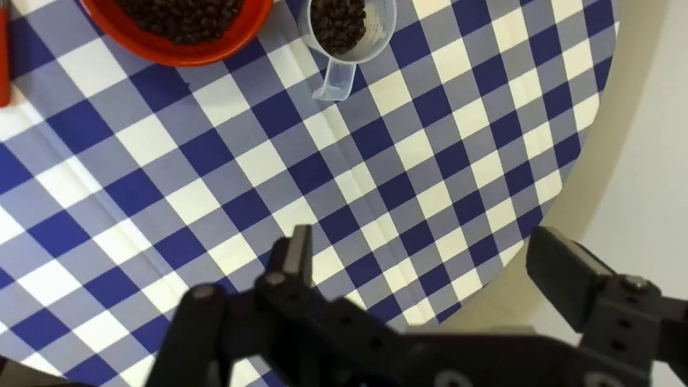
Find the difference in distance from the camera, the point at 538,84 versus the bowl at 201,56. 177 millimetres.
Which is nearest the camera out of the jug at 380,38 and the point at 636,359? The point at 636,359.
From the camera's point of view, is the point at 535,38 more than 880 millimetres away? Nope.
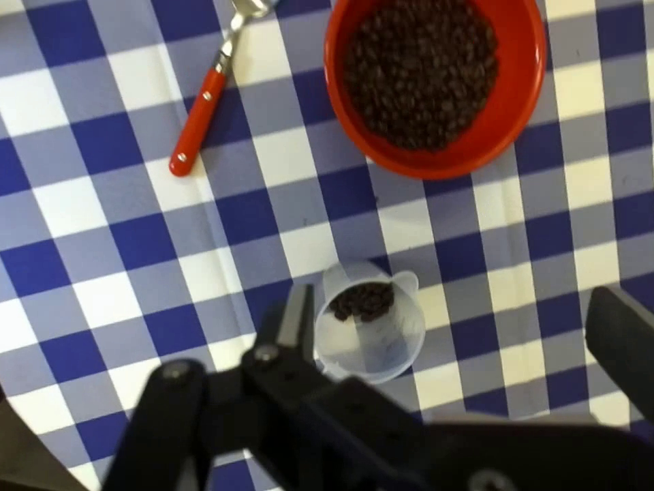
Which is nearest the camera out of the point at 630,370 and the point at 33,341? The point at 630,370.
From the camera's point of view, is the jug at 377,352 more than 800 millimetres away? Nope.
